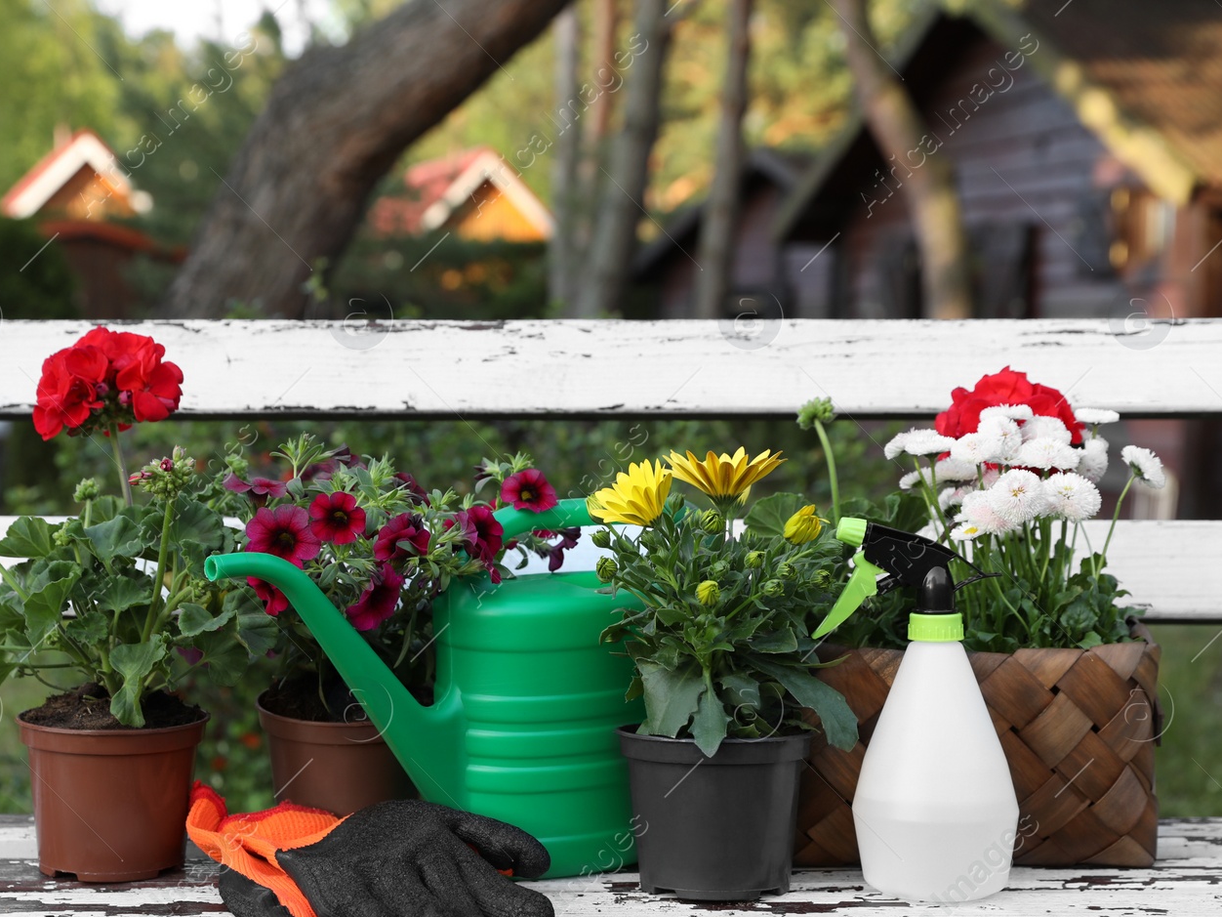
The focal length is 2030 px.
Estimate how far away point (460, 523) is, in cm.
142.9
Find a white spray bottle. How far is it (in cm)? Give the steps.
Location: (926, 739)
Endpoints: (895, 529), (951, 901)
Size in pixels = √((951 − 895)² + (901 − 529)²) = 376 px
Real size ≈ 25.6 cm
Depth = focal length × real size / size in pixels = 2030 × 25.6 / 376 = 138.2 cm
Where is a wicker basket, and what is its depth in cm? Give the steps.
Location: (1041, 739)
Endpoints: (807, 764), (1157, 739)
Size in pixels = √((1157 − 807)² + (764 − 739)²) = 351 px
Real size ≈ 25.0 cm
Depth = focal length × real size / size in pixels = 2030 × 25.0 / 351 = 144.6 cm
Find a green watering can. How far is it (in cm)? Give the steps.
Location: (501, 696)
Endpoints: (229, 553), (630, 797)
Size in pixels = √((630 − 229)² + (797 − 553)²) = 469 px
Real size ≈ 33.2 cm
Depth = focal length × real size / size in pixels = 2030 × 33.2 / 469 = 143.7 cm
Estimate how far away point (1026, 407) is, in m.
1.48
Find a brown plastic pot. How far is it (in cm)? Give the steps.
Location: (110, 798)
Endpoints: (36, 806), (190, 789)
Size in pixels = √((190 − 36)² + (806 − 789)²) = 155 px
Real size ≈ 11.0 cm
Depth = focal length × real size / size in pixels = 2030 × 11.0 / 155 = 144.1 cm
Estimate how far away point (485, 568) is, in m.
1.45
